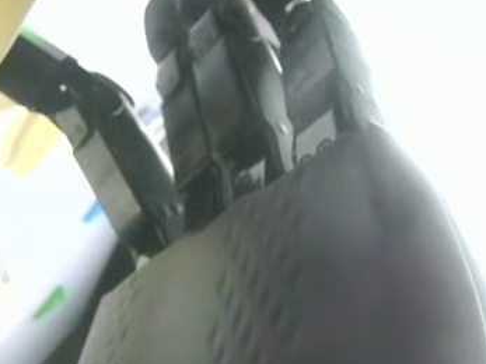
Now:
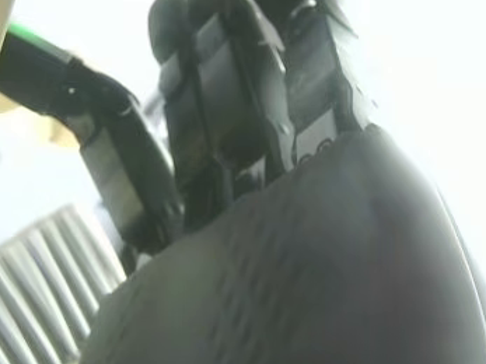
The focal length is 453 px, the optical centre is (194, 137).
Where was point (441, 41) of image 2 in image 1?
[405, 59]
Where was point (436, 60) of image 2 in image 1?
[401, 77]
